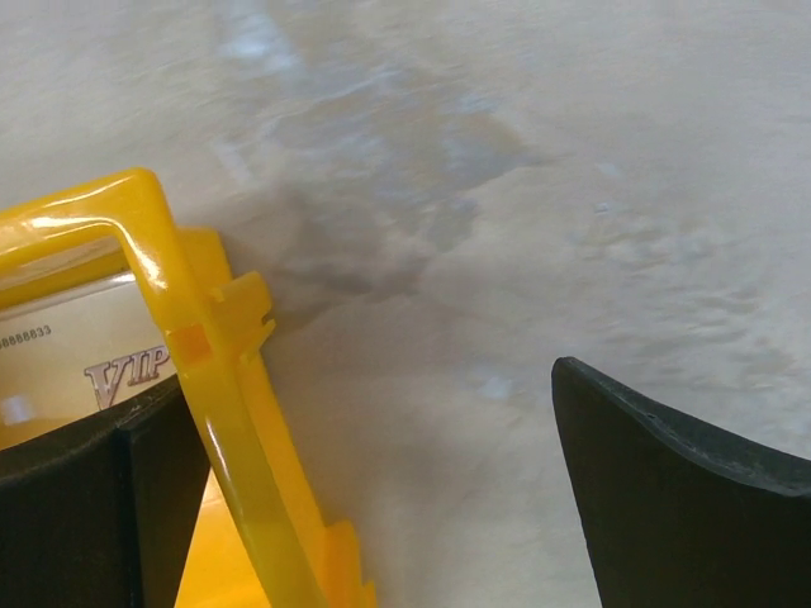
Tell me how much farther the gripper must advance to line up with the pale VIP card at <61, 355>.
About 0.2 in, forward only.
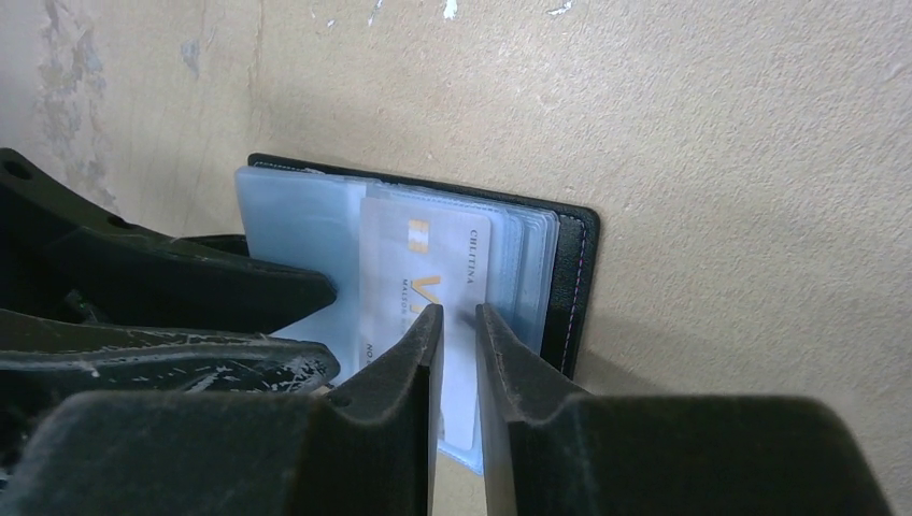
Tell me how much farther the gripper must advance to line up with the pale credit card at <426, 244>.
About 0.9 in, forward only.
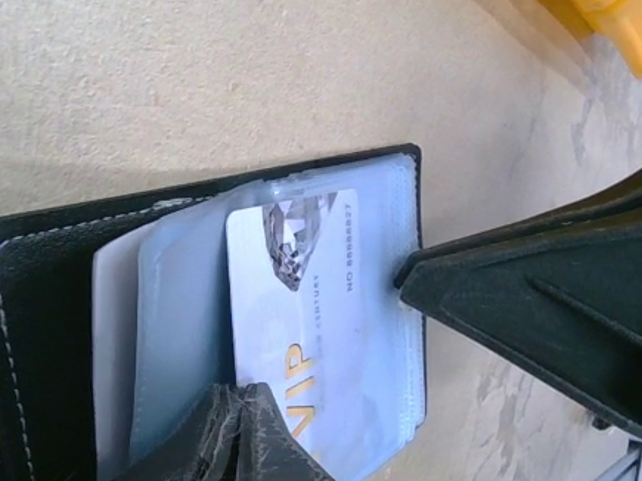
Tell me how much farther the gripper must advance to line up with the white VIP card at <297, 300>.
About 1.1 in, forward only.
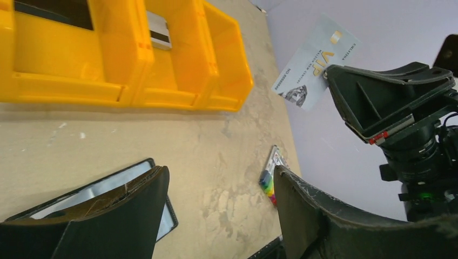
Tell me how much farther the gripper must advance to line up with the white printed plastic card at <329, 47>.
About 5.1 in, forward only.
